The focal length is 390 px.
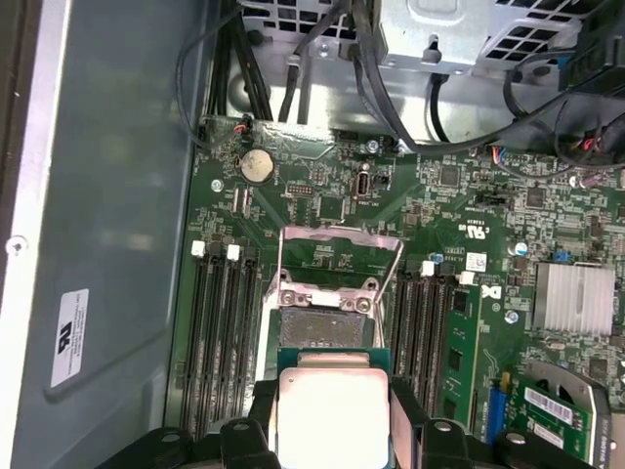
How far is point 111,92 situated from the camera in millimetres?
138

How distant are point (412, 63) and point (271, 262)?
0.443ft

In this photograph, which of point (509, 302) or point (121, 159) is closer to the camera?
point (121, 159)

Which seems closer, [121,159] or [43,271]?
[43,271]

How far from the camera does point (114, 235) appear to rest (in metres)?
0.152

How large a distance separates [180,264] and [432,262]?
15.2cm

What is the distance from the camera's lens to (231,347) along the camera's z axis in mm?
236

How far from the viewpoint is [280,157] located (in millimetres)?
244

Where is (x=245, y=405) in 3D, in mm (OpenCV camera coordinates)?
(-39, 102, 235)

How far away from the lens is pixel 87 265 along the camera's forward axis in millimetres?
135

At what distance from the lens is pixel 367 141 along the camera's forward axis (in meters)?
0.247

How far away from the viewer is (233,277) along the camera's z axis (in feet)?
0.776

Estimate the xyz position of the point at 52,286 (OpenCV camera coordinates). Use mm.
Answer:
(-78, 15, 116)

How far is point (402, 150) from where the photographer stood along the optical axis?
0.808ft

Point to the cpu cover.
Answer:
(342, 232)

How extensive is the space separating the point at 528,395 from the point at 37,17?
0.866 feet

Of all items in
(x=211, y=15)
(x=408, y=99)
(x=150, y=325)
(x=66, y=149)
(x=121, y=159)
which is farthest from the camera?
(x=408, y=99)

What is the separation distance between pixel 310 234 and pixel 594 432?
17.3 cm
